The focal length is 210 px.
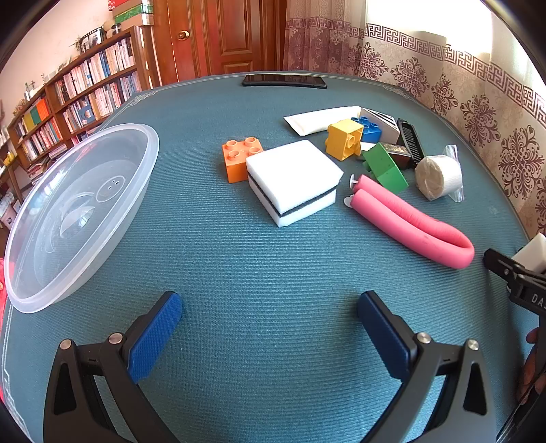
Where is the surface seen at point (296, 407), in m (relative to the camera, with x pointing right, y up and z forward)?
(0.013, -0.086, 0.076)

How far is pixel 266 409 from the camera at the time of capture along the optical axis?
0.249ft

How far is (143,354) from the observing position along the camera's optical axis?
6.1cm

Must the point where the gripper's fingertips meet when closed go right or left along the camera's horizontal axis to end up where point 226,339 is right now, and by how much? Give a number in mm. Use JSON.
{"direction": "left", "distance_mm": 22}

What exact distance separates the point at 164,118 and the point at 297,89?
9.23 inches

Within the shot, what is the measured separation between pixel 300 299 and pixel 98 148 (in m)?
0.279

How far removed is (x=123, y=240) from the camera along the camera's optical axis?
0.431 feet

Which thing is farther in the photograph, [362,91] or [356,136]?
[362,91]

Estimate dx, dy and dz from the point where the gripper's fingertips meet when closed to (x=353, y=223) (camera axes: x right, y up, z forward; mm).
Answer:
(59, 42, 8)

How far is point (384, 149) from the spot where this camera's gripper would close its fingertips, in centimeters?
14.4

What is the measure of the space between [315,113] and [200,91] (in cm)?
27.0

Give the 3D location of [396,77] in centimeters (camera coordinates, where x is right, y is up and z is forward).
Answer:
(37.9, 46.3, 40.7)

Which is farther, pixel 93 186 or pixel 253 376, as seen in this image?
pixel 93 186

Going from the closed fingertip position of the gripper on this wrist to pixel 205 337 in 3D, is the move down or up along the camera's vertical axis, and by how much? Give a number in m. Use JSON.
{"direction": "down", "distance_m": 0.021}

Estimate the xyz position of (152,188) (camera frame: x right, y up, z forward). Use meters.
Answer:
(-0.103, 0.039, 0.162)

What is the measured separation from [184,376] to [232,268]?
0.228 feet

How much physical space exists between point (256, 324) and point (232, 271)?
0.113 ft

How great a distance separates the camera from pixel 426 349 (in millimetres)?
52

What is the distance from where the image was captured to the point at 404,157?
165 millimetres

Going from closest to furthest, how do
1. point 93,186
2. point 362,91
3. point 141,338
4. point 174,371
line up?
point 141,338 < point 174,371 < point 93,186 < point 362,91

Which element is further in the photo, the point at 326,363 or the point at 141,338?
the point at 326,363

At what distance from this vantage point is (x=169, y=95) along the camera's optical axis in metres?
0.338

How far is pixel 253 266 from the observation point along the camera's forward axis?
4.79 inches

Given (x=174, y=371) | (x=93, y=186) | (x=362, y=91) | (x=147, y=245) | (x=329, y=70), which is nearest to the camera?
(x=174, y=371)

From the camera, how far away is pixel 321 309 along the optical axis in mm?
107

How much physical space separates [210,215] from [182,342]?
8.7cm

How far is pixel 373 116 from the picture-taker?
188 mm
